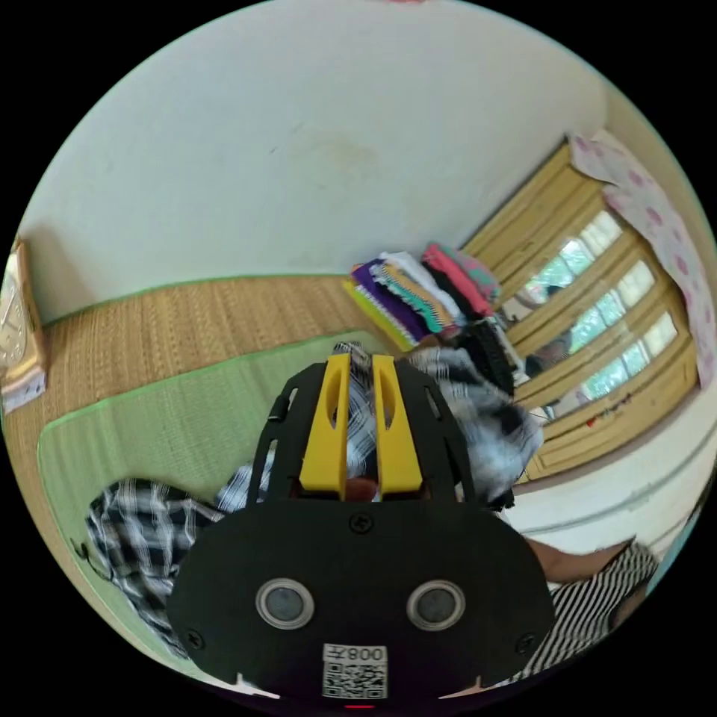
Find out if the spot at <399, 346> is farther than 100 cm from the camera
(Y/N)
Answer: N
